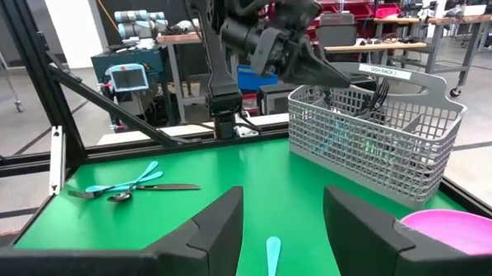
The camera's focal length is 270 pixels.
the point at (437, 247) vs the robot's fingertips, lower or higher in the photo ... Lower.
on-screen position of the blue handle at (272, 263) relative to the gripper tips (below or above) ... Below.
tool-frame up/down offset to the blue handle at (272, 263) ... 0.216 m down.
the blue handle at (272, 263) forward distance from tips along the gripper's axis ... 0.188 m.
